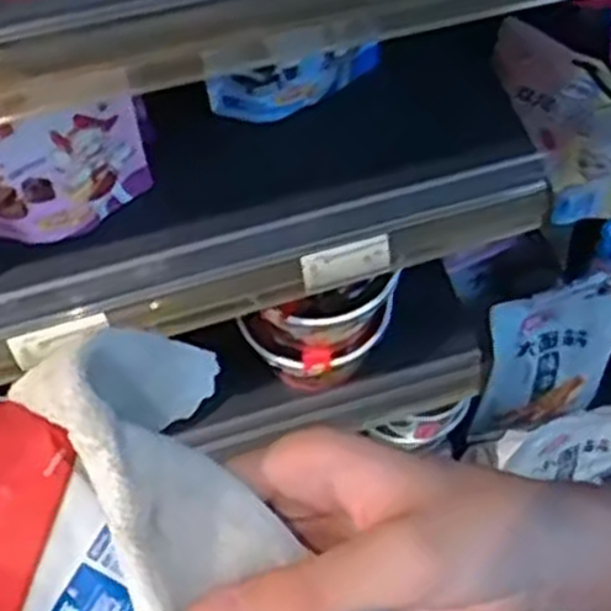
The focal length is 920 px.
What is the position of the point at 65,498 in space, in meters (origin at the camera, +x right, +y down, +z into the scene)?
(-0.071, 0.057, 0.289)

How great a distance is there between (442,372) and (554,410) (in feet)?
1.920

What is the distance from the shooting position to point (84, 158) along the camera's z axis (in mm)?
608

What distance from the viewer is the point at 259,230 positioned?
2.113ft

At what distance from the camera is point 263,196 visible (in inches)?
31.09

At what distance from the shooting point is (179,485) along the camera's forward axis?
29.0cm

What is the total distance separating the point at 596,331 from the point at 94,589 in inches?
44.54

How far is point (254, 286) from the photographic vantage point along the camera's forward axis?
2.191 feet

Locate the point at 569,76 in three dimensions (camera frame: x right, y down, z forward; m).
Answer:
(0.226, -0.195, 0.754)

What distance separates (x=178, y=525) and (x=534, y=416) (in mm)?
1254

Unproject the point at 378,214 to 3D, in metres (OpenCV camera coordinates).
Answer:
(0.053, -0.065, 0.645)

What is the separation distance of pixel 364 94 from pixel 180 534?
500 millimetres

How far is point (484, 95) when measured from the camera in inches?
26.52

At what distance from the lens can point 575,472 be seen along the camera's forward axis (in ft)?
4.265

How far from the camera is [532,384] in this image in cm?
137.4

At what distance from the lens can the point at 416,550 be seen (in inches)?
11.44
